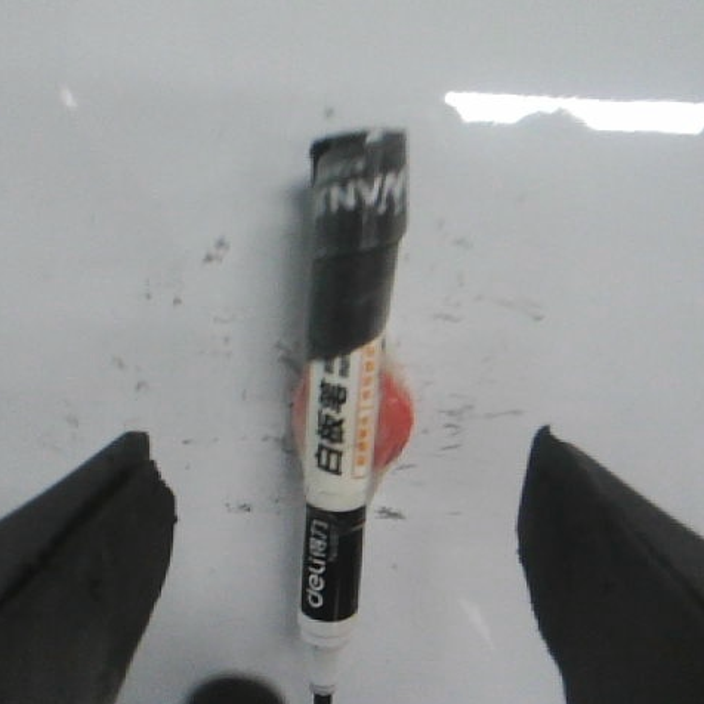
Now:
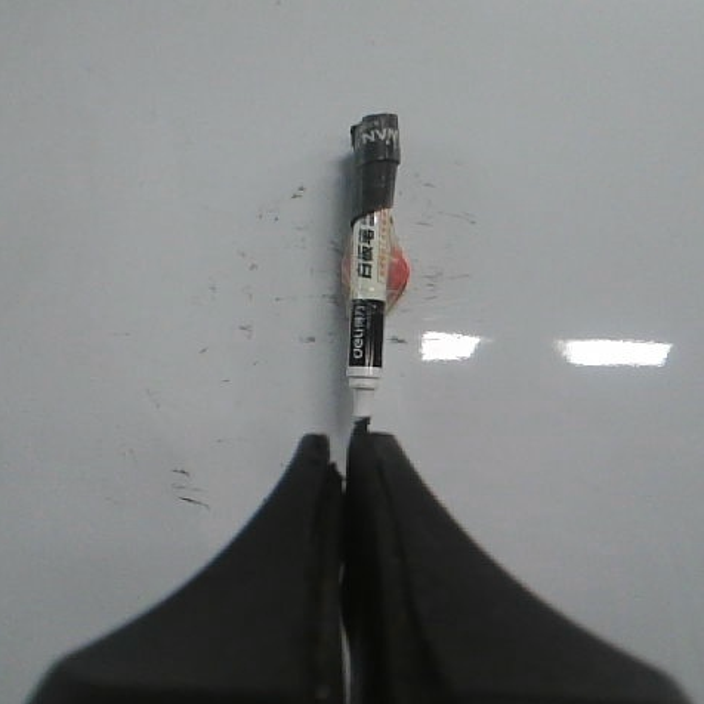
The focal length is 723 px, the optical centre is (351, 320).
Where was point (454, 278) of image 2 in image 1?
[496, 416]
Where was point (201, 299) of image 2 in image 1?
[54, 437]
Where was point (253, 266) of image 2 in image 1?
[140, 385]
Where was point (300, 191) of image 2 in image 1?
[220, 249]
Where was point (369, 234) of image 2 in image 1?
[338, 394]
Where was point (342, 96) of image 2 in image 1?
[297, 59]
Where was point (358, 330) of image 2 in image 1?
[317, 561]
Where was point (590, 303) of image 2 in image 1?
out of view
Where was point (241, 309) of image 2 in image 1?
hidden
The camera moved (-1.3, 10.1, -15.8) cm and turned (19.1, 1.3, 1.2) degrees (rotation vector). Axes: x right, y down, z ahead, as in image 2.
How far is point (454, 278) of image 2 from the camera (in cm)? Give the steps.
Match in image 1: (496, 416)
Lens distortion: small
Without the rotation = (496, 416) rotated by (-19.1, -1.3, -1.2) degrees = (498, 679)
Disparity in y = 679 - 278 = 401 px
Pixels from centre = 679 - 320 = 359 px
Depth = (focal length * move down - pixels from centre * move ahead) / disparity = (723 * 10.1 - 359 * (-15.8)) / 401 = (7302.3 - (-5672.2)) / 401 = 12974.5 / 401 = 32.4 cm
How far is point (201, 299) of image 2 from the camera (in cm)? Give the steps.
Match in image 1: (54, 437)
Lens distortion: small
Without the rotation = (54, 437) rotated by (-19.1, -1.3, -1.2) degrees = (2, 720)
Disparity in y = 720 - 299 = 421 px
Pixels from centre = 720 - 320 = 400 px
Depth = (focal length * move down - pixels from centre * move ahead) / disparity = (723 * 10.1 - 400 * (-15.8)) / 421 = (7302.3 - (-6320)) / 421 = 13622.3 / 421 = 32.4 cm
